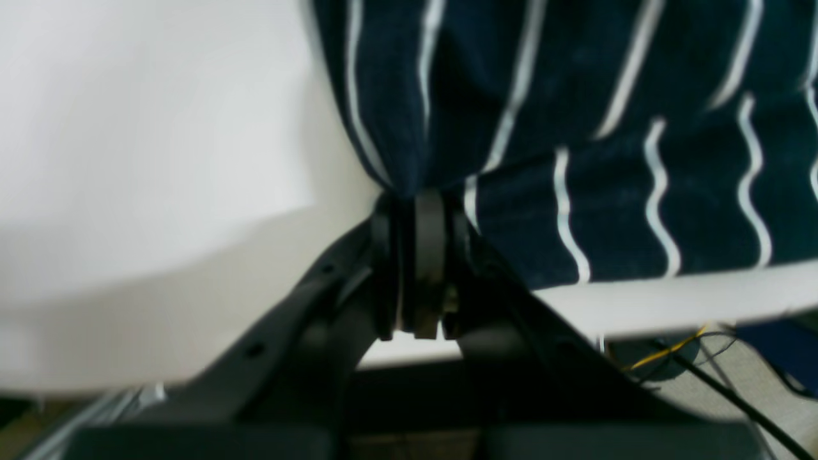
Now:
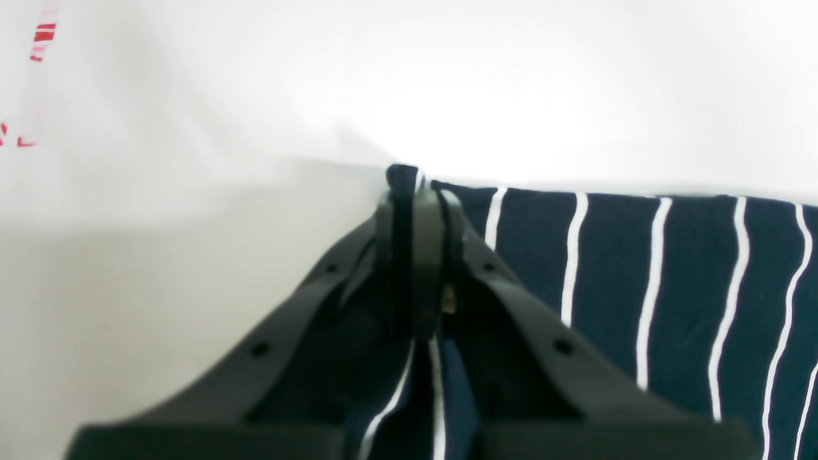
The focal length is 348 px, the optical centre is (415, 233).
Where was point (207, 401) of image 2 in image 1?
on the gripper
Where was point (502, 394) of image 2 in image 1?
on the gripper
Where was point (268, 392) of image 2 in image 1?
on the gripper
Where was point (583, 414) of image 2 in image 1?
on the gripper
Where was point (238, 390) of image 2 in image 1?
on the gripper
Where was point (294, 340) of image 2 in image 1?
on the gripper
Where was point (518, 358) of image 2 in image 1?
on the gripper
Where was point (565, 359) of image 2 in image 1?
on the gripper
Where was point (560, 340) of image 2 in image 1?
on the gripper
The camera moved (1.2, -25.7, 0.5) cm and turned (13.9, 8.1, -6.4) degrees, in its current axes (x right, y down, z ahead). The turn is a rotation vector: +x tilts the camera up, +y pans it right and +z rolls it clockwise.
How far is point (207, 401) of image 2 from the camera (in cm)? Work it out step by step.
Same point in image 1: it moves with the camera, so can't triangulate
Depth by eye: about 5.2 cm
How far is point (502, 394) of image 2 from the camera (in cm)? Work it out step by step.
Same point in image 1: it moves with the camera, so can't triangulate
Depth by eye: about 7.4 cm
